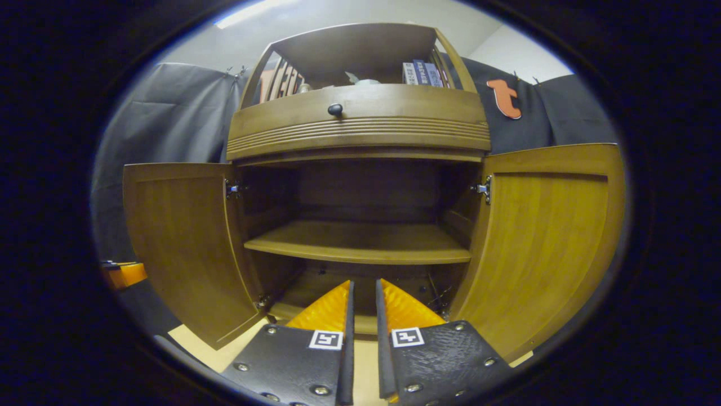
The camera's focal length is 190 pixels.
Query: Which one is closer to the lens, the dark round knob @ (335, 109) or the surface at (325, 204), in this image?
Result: the dark round knob @ (335, 109)
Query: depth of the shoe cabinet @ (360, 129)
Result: 8.1 cm
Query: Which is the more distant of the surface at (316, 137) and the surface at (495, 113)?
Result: the surface at (495, 113)
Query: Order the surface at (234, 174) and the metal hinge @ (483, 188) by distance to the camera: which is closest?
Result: the metal hinge @ (483, 188)
